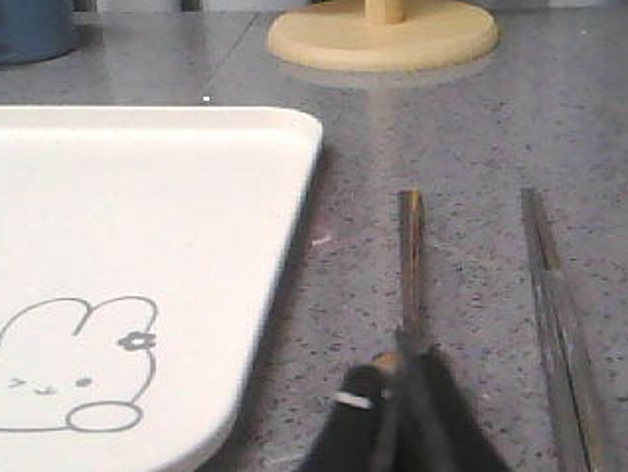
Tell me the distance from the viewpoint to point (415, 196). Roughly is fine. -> Approximately 16 inches.
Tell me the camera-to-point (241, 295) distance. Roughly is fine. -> Estimated at 13 inches.
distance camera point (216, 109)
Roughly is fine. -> Maybe 19 inches.
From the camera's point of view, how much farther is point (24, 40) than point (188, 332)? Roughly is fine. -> About 12 inches.
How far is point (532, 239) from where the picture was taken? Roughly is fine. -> Approximately 14 inches.
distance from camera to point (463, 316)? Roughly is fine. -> The depth is 12 inches.
